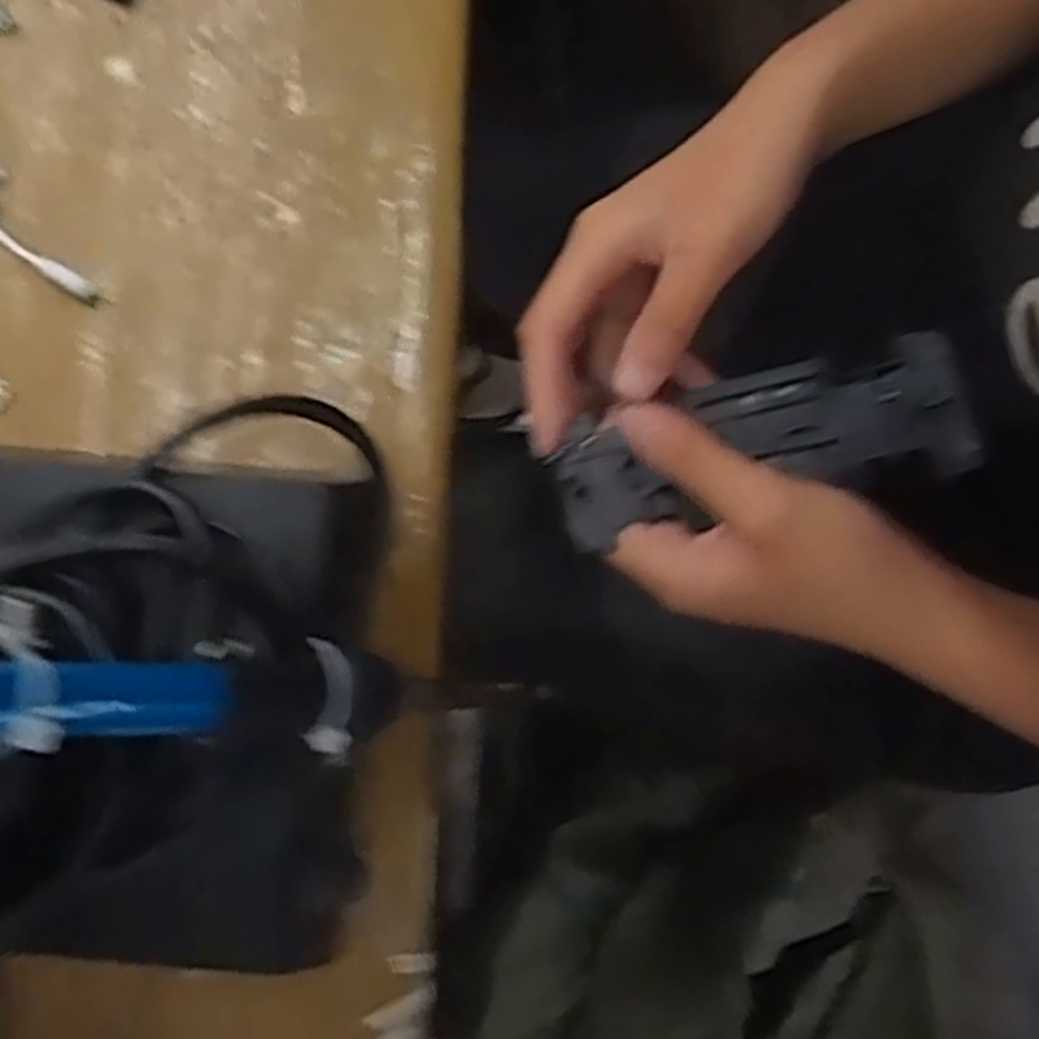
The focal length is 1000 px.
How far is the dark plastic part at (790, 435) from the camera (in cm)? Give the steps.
Edge pixels: (558, 497), (969, 398)
True size ≈ 13.8 cm
Apparent size = √((969 - 558)² + (497 - 398)²) = 423 px
Distance = focal length × true size / apparent size = 1000 × 13.8 / 423 = 32.6 cm
